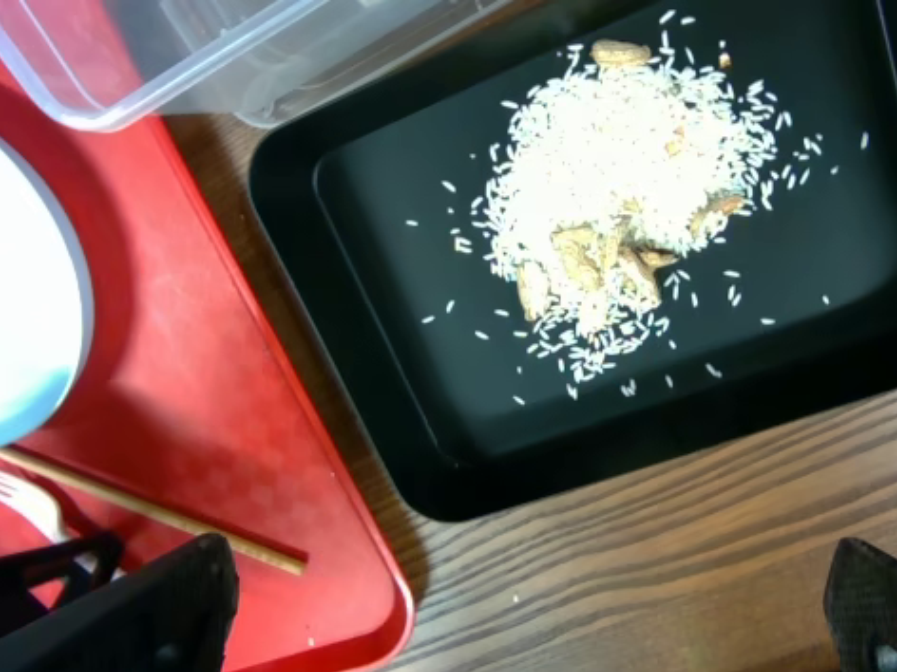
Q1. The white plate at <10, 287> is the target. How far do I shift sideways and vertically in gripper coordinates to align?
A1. Left: 26.2 cm / down: 3.2 cm.

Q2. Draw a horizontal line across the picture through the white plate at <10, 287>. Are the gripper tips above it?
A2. No.

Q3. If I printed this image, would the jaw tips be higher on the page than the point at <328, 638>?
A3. Yes.

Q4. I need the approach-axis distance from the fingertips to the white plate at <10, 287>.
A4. Approximately 21.6 cm.

